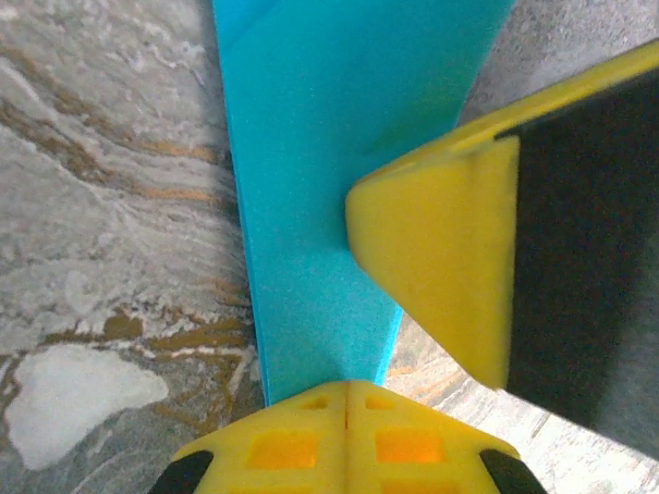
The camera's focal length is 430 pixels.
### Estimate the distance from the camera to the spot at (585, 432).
171 millimetres

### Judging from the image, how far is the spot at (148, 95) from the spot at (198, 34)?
12 millimetres

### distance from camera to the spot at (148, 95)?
62 millimetres

